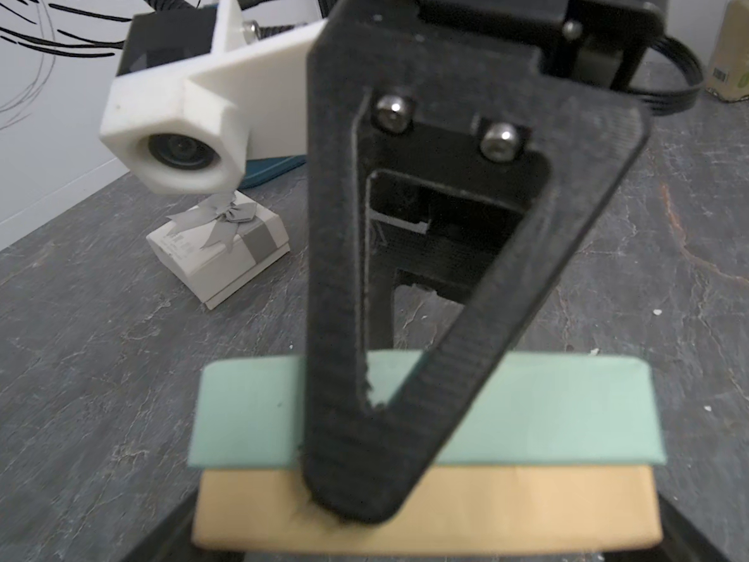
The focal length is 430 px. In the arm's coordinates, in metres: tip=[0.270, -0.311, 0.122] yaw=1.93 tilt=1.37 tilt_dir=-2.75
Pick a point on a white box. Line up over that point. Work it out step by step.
White box: pixel (212, 269)
Going straight down, the gripper lands at: (427, 467)
Gap right in the picture ≈ -0.166 m
Gap up in the picture ≈ 0.176 m
Picture right, in the arm's axes = (cos(yaw), sin(yaw)) = (cos(1.93), sin(1.93)) = (-0.352, 0.936)
Picture up, in the arm's axes = (-sin(yaw), cos(yaw)) = (-0.936, -0.352)
Move = gap right * picture right + gap up * picture up = -0.166 * (-0.352, 0.936) + 0.176 * (-0.936, -0.352) = (-0.106, -0.217) m
New position = tip + move = (0.270, -0.311) + (-0.106, -0.217) = (0.164, -0.528) m
Distance to move = sqrt((-0.106)^2 + (-0.217)^2) = 0.242 m
Already lined up (within 0.02 m)? 0.242 >= 0.02, so no
